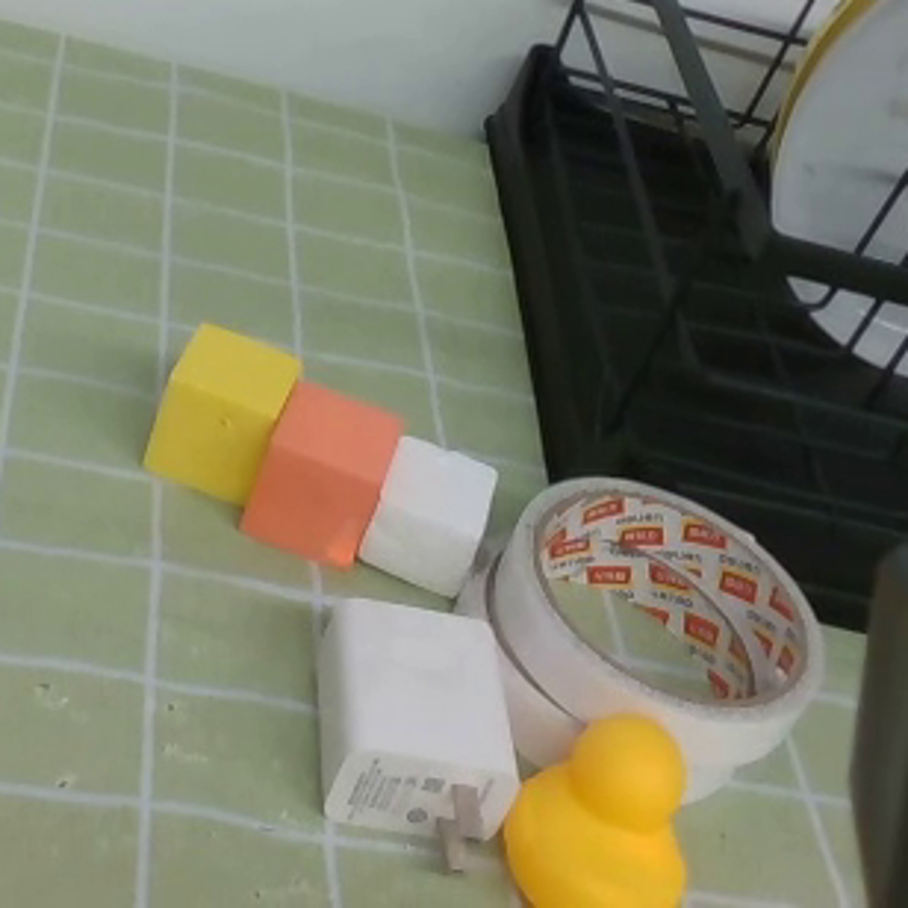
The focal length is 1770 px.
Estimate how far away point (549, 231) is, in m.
0.74
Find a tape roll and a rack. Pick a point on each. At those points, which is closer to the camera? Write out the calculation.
Tape roll: at (626, 538), depth ≈ 56.8 cm
Rack: at (685, 375), depth ≈ 65.4 cm
Comparison: 56.8 < 65.4
Closer to the camera: tape roll
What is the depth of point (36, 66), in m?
0.78
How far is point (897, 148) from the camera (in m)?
0.71
